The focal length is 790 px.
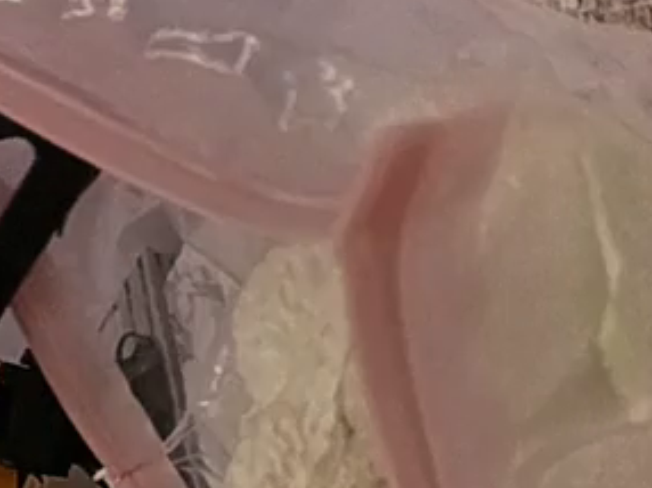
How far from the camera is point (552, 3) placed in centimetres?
41.6

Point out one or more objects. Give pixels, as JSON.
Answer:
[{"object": "pink zipper", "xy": [397, 350]}]

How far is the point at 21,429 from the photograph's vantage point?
51.3cm

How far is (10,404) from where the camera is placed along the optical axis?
510mm

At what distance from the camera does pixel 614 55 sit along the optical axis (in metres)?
0.344
